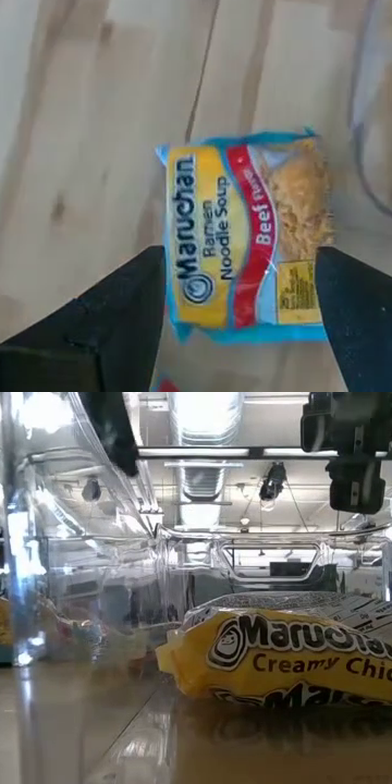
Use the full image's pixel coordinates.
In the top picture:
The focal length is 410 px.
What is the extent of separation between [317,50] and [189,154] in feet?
0.448

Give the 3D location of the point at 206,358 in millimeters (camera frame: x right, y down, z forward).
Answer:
(7, 110, 280)

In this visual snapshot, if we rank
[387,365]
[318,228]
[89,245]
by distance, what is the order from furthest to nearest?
[89,245], [318,228], [387,365]

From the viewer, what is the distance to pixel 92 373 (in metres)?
0.058

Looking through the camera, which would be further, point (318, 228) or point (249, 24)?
point (249, 24)

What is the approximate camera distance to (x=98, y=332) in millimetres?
64

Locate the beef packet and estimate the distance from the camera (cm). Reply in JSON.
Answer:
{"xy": [247, 235], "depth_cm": 26.0}

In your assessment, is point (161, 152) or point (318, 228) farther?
point (161, 152)

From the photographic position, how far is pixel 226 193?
0.265 m

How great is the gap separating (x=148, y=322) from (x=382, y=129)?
0.273 meters

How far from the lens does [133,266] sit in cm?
9.3

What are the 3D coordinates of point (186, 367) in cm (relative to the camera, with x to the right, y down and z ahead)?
(-0.6, 11.5, 28.0)

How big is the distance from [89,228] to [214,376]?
0.443ft

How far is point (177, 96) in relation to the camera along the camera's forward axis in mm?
316

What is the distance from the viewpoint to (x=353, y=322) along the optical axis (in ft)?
0.274

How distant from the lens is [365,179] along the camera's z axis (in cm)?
29.7

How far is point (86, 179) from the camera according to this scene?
30.7 cm

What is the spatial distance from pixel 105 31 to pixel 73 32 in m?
0.026
